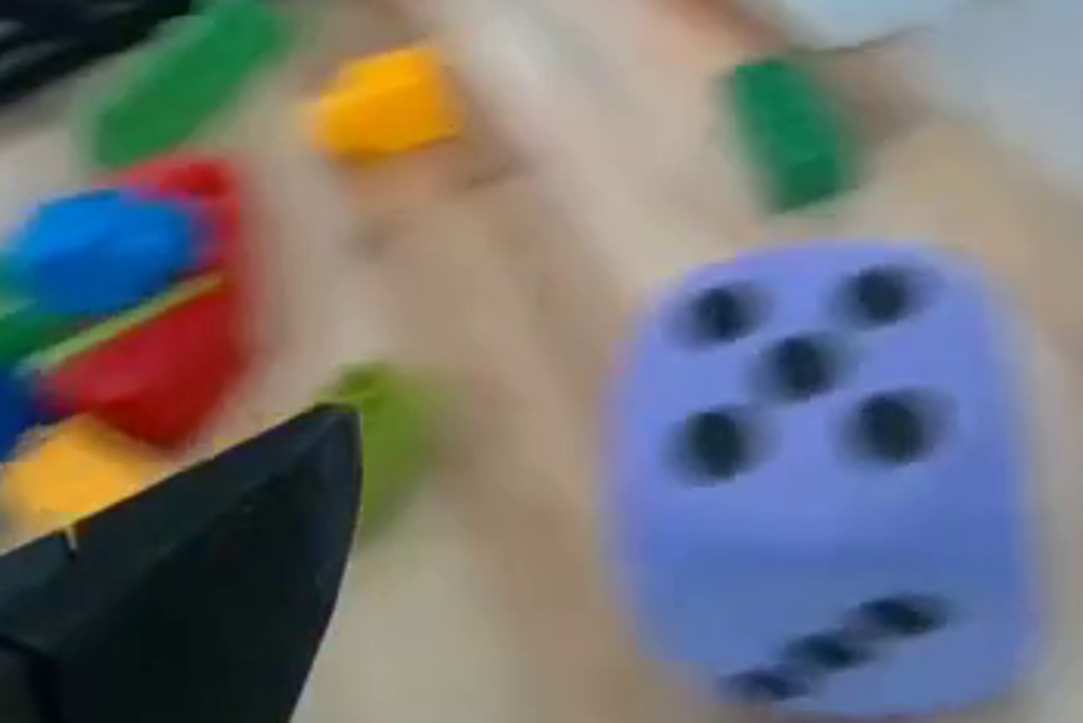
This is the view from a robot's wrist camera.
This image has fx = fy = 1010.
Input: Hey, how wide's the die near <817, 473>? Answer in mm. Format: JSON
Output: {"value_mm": 77}
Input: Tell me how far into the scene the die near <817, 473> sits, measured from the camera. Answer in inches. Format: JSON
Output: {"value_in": 7.3}
